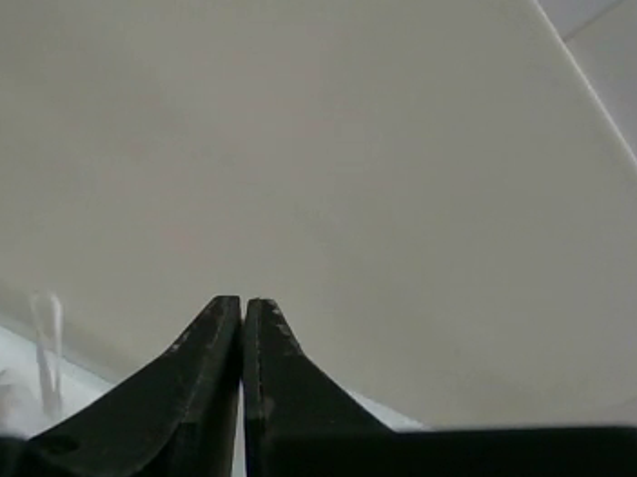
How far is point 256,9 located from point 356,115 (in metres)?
0.12

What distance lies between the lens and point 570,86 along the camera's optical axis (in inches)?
22.77

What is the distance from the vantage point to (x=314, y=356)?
77.2 centimetres

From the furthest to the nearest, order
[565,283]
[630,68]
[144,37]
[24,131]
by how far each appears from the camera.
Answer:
1. [565,283]
2. [630,68]
3. [24,131]
4. [144,37]

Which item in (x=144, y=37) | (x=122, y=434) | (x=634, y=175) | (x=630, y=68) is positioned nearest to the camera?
(x=122, y=434)

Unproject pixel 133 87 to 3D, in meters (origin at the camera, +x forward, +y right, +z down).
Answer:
(0.519, -0.139, -0.113)

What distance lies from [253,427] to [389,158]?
530 mm

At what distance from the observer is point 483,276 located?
717 mm

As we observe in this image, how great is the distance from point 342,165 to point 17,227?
0.28 meters

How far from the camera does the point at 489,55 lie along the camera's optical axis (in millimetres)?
546

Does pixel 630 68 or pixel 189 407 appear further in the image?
pixel 630 68

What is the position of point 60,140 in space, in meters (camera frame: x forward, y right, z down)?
(0.540, -0.202, -0.077)

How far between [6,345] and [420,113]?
0.43 metres

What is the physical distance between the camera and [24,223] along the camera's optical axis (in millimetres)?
592

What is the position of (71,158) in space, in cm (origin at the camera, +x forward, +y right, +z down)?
(55.4, -19.8, -6.4)

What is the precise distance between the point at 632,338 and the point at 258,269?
440 millimetres

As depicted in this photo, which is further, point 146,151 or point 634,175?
point 634,175

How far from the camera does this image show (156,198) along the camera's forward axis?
1.951 feet

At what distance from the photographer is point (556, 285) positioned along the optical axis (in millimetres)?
739

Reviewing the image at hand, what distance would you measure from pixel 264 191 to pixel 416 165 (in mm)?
131

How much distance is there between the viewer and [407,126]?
0.58 m

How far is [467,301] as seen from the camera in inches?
29.15
